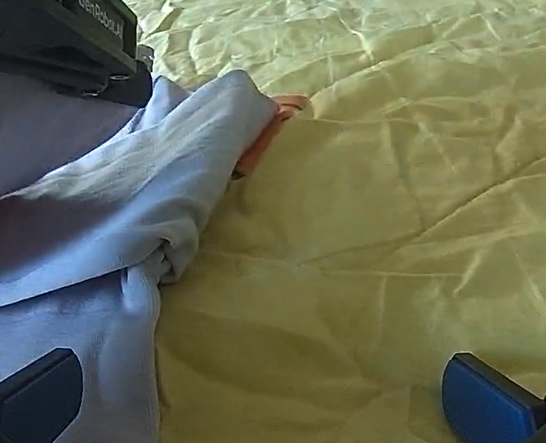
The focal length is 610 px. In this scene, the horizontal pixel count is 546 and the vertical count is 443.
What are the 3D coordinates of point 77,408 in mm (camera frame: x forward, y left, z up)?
(123, 42, -41)

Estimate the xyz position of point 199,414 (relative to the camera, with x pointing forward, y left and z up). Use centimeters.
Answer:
(15.9, 2.0, -5.2)

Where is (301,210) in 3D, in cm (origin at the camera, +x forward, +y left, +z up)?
(23.0, -1.1, 0.4)

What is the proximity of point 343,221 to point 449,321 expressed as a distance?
2.52 inches

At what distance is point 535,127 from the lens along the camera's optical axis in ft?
0.793

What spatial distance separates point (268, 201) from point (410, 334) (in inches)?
3.58

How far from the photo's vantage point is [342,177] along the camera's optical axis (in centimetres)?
24.3

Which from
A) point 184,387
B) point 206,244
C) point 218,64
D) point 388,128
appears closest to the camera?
point 184,387

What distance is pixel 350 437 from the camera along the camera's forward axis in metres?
0.144

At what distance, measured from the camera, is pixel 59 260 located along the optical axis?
21.0 cm

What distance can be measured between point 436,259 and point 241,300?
64mm

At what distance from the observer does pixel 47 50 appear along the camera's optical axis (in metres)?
0.134

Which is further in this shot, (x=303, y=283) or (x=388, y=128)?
(x=388, y=128)

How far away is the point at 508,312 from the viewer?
166mm

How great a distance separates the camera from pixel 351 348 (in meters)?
0.168

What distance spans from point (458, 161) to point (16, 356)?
0.181 metres

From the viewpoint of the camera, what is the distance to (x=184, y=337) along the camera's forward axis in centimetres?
18.5

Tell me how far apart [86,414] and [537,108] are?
22.4 centimetres

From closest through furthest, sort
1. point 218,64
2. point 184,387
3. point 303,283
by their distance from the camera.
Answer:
point 184,387 → point 303,283 → point 218,64

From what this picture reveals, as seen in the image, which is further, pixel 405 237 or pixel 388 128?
pixel 388 128

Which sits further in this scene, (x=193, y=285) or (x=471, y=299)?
(x=193, y=285)

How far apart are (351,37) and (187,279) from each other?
8.90 inches

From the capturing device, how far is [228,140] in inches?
9.62
